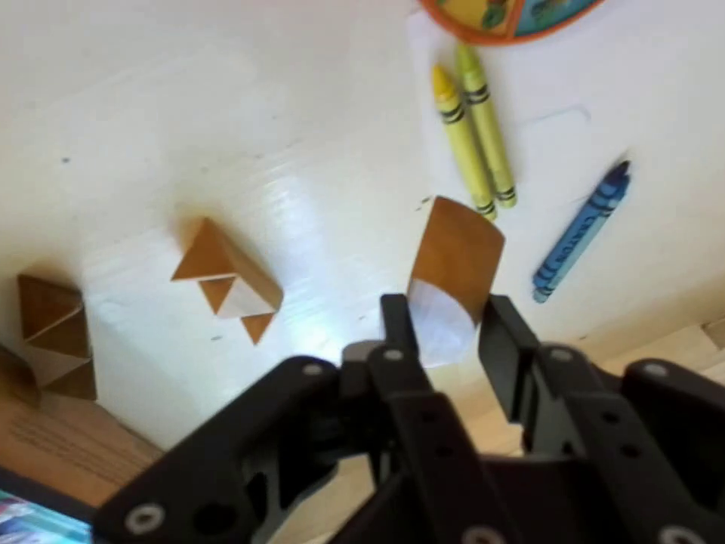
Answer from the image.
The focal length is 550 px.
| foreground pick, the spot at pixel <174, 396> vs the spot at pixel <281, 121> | The spot at pixel <281, 121> |
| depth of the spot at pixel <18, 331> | 22.1 centimeters |
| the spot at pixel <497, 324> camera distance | 15.8 centimeters |
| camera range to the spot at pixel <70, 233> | 19.7 centimeters |
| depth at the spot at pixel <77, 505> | 22.8 centimeters |
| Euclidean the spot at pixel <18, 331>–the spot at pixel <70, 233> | 5.7 centimeters |
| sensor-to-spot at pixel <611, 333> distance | 42.3 centimeters |
